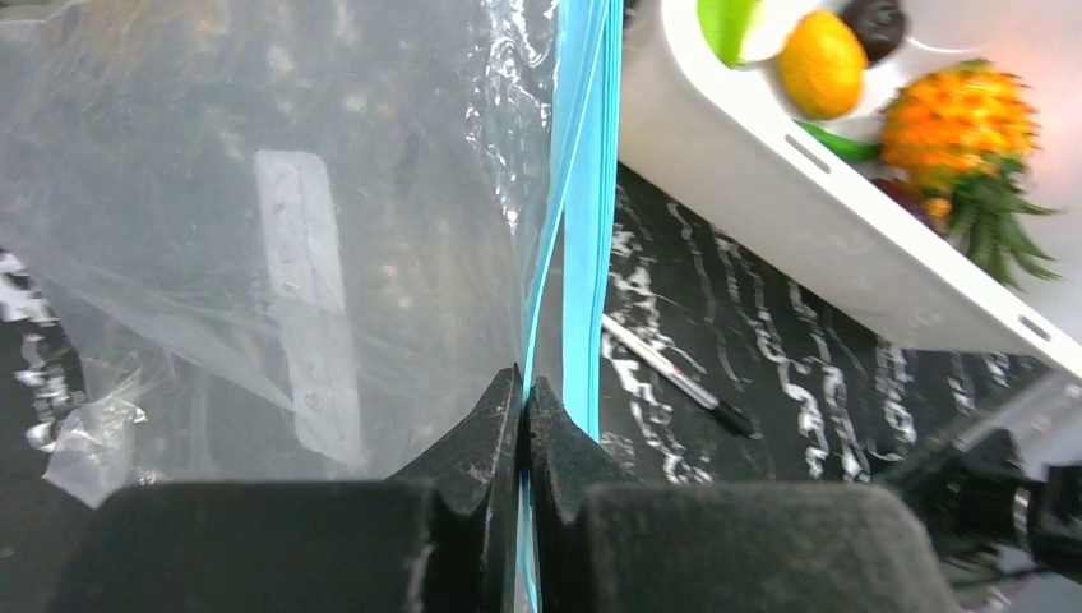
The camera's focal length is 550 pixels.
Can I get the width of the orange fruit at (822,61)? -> For the orange fruit at (822,61), the width is 0.082 metres.
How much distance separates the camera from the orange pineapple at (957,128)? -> The range from the camera to the orange pineapple at (957,128) is 0.424 metres.
